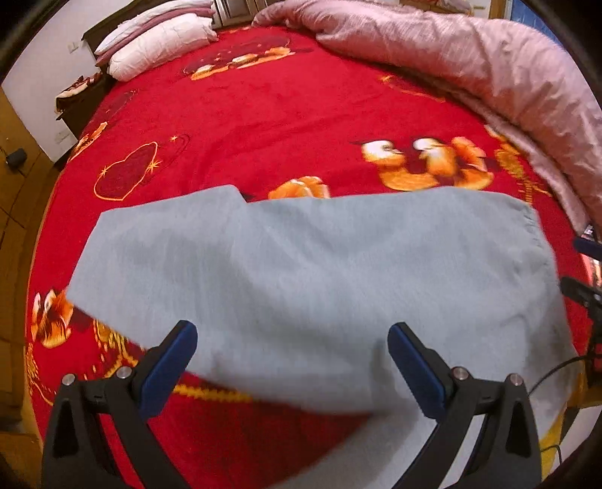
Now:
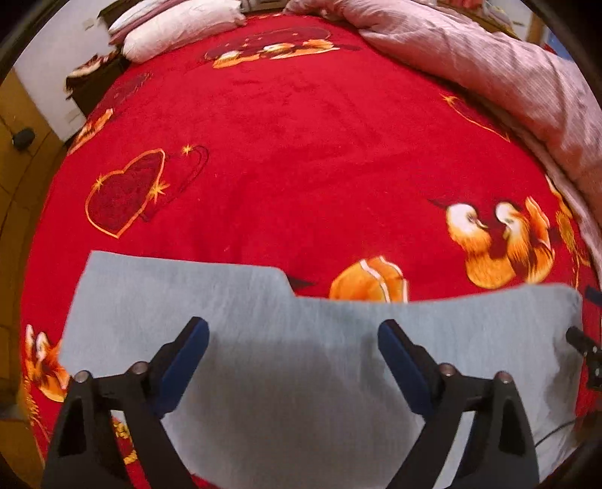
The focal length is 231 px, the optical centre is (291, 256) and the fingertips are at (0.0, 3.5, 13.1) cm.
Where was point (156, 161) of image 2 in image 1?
[150, 149]
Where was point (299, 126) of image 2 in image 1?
[254, 112]
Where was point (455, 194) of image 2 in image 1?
[374, 136]
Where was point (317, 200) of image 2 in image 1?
[263, 152]
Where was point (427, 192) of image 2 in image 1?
[350, 137]
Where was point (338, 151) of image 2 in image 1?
[282, 122]
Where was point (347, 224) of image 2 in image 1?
[283, 161]
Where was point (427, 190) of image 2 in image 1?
[350, 136]
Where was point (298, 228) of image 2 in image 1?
[249, 167]
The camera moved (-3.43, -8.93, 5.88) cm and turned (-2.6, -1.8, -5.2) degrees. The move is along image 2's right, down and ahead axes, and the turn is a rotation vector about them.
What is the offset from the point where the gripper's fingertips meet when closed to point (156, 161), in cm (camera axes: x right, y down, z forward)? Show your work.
In image 1: (150, 149)
Lens distortion: too large to triangulate
Depth by eye: about 23.5 cm
Right of the camera: about -16.8 cm
Down from the camera: about -11.8 cm
From the fingertips = (right, down, depth) - fingertips = (-16.8, -11.8, 23.5) - (0.0, 3.5, 13.1) = (-16.8, -15.3, 10.4) cm
Between the fingers? no
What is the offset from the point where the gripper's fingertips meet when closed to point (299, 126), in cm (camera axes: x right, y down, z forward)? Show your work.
In image 1: (254, 112)
Lens distortion: too large to triangulate
Depth by eye: about 22.4 cm
Right of the camera: about 0.9 cm
Down from the camera: about -14.2 cm
From the fingertips = (right, down, depth) - fingertips = (0.9, -14.2, 22.4) - (0.0, 3.5, 13.1) = (0.9, -17.7, 9.3) cm
Between the fingers? no
